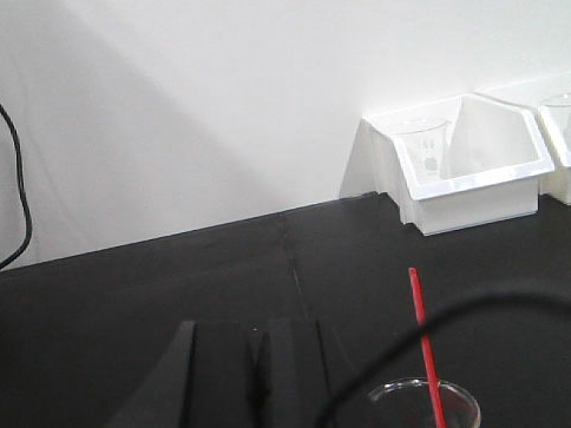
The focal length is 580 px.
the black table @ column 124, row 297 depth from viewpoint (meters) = 0.674
